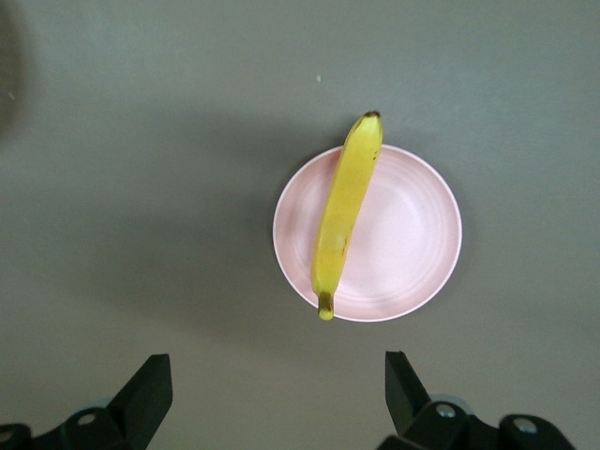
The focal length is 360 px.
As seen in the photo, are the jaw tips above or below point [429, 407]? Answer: above
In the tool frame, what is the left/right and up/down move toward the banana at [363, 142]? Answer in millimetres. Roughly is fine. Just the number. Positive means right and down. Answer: 66, -114
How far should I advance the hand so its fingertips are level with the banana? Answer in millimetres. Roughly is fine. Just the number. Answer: 168
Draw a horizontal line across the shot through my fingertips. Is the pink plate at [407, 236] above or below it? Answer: above
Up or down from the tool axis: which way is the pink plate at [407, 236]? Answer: up
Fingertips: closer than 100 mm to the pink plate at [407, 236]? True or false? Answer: false
